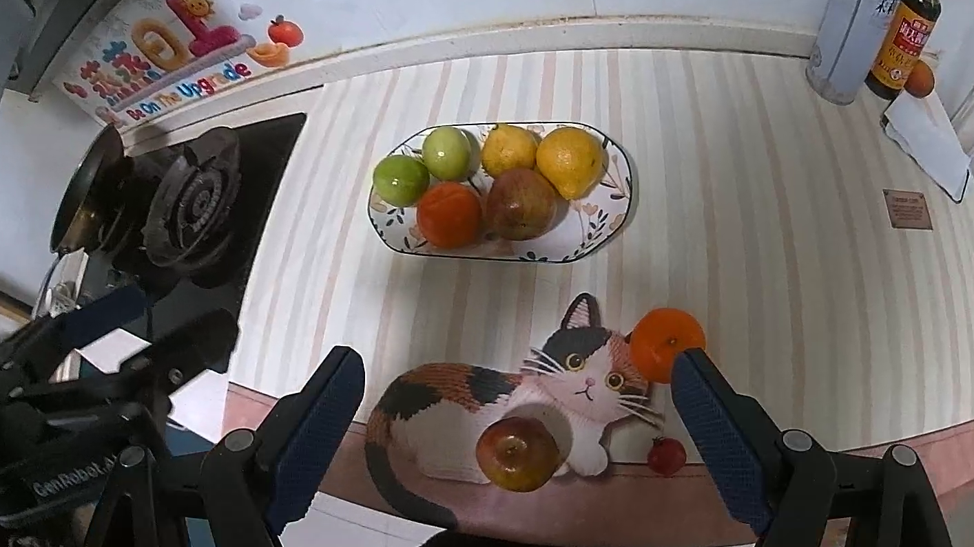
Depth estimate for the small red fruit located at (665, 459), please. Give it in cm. ~29.2 cm
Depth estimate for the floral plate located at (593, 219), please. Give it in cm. ~40.6 cm
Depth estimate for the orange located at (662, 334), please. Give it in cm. ~31.4 cm
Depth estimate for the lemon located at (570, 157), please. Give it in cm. ~37.8 cm
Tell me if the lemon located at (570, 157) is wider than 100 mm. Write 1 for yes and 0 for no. 0
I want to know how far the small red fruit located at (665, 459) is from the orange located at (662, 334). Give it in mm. ~104 mm
